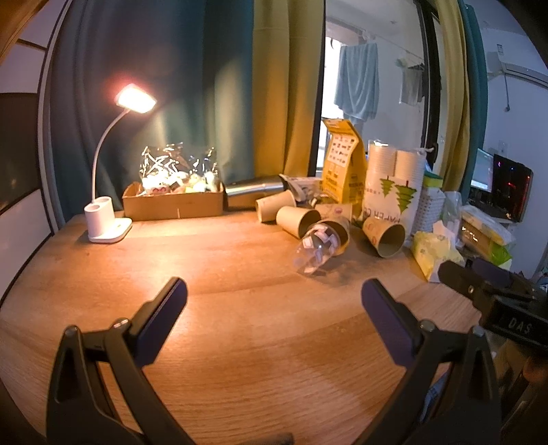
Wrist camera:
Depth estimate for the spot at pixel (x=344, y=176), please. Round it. 49 cm
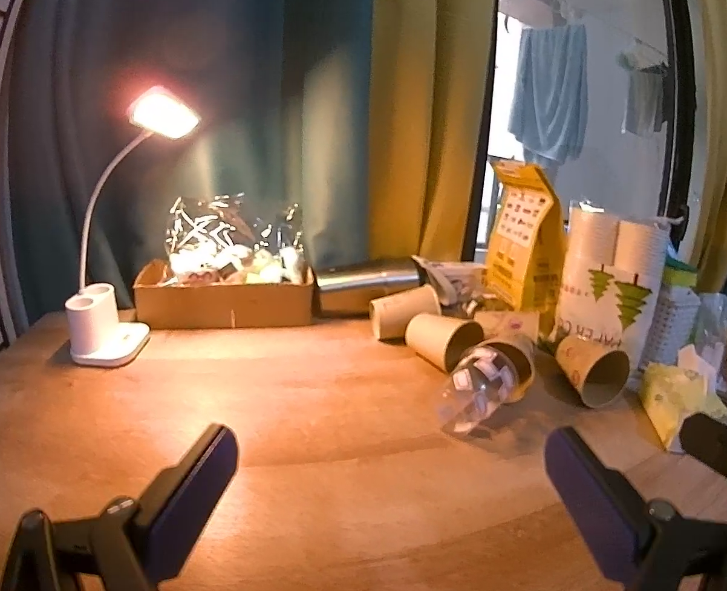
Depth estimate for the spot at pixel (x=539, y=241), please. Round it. 50 cm
